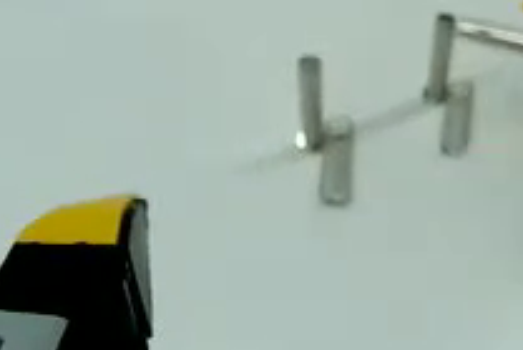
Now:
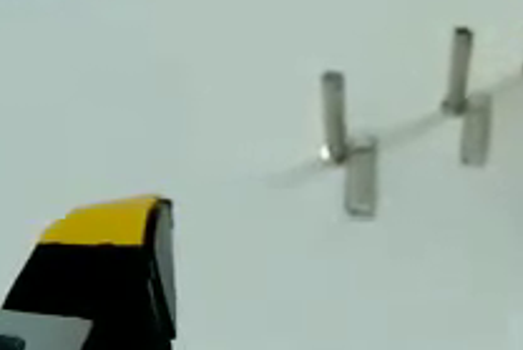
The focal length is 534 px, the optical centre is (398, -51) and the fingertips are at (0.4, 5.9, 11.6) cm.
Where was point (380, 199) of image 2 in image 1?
[357, 188]
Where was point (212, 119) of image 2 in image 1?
[188, 103]
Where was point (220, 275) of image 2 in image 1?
[193, 266]
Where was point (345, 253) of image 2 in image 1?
[323, 243]
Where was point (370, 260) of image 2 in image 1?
[349, 251]
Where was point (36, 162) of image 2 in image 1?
[12, 145]
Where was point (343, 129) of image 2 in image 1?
[319, 116]
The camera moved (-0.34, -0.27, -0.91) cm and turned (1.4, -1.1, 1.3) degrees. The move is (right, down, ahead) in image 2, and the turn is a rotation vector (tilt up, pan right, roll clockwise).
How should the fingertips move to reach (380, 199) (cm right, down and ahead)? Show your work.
Match in image 1: (357, 188)
Lens distortion: too large to triangulate
Estimated depth ≈ 25.9 cm
Right of the camera ≈ -1.0 cm
Down from the camera ≈ 13.1 cm
Offset = (right, down, depth) − fingertips = (-1.0, 13.1, 25.9) − (0.4, 5.9, 11.6) = (-1.4, 7.2, 14.3) cm
Between the fingers? no
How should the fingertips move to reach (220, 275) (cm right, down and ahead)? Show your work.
Match in image 1: (193, 266)
Lens distortion: too large to triangulate
Estimated depth ≈ 20.6 cm
Right of the camera ≈ -8.4 cm
Down from the camera ≈ 15.3 cm
Offset = (right, down, depth) − fingertips = (-8.4, 15.3, 20.6) − (0.4, 5.9, 11.6) = (-8.8, 9.4, 9.0) cm
Between the fingers? no
